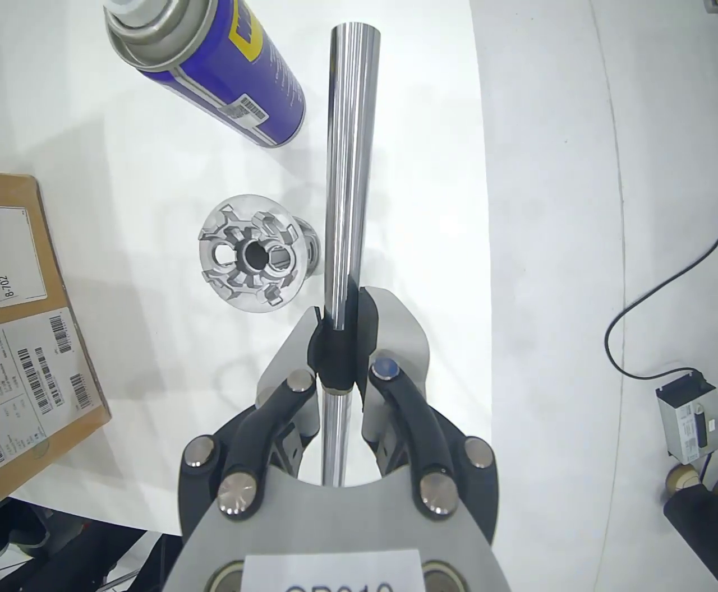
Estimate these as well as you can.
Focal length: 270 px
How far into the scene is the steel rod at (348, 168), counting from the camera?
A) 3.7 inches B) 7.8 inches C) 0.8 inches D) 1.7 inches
A)
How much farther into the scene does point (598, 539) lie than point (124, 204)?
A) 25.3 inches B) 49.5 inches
A)
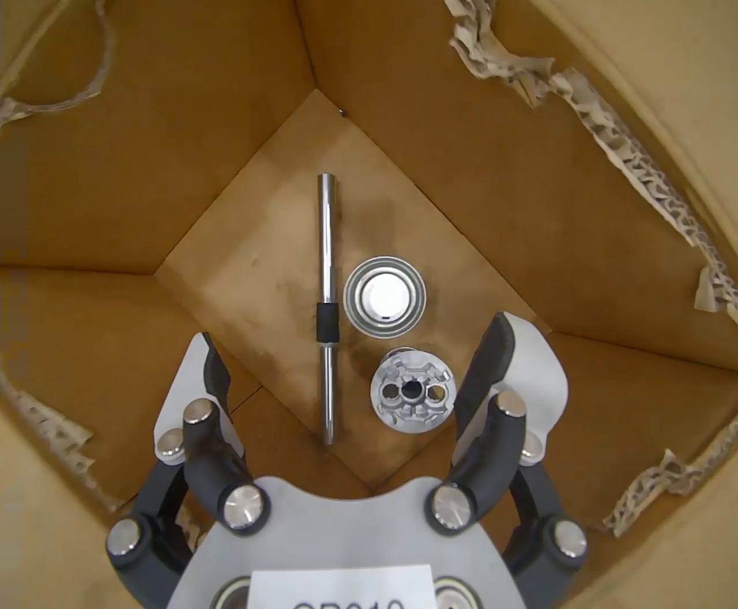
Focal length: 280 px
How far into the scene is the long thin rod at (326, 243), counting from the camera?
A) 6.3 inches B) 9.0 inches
B)
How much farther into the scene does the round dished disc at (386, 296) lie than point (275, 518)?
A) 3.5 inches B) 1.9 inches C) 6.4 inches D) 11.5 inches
C)
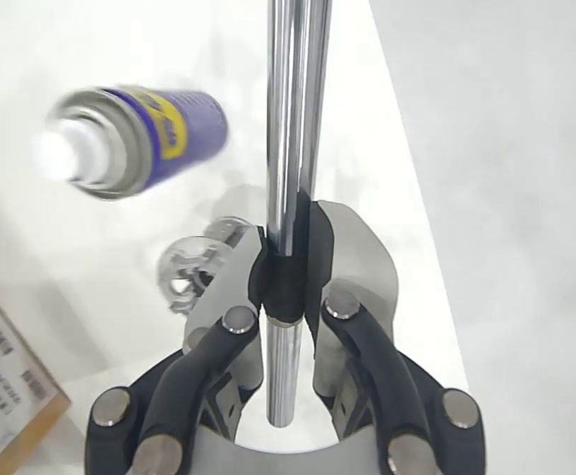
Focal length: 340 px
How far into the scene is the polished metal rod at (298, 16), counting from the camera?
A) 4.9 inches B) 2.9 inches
B)
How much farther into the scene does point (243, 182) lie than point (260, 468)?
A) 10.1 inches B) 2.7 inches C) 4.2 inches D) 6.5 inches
D)
